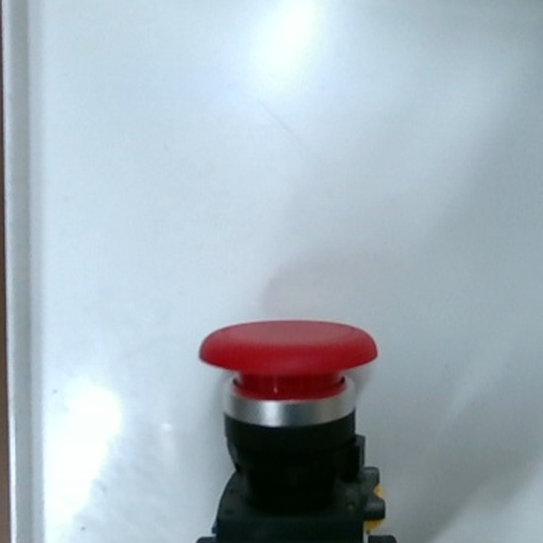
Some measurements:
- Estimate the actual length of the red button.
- 3.7cm
